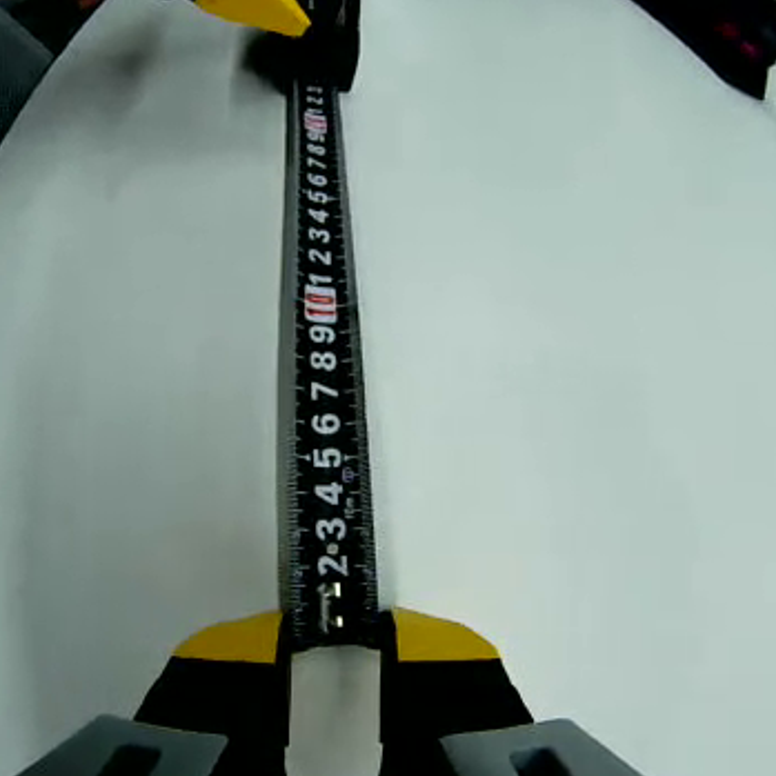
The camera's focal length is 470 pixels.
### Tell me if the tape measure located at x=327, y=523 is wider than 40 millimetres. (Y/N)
N

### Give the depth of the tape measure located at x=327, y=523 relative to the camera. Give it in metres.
0.115

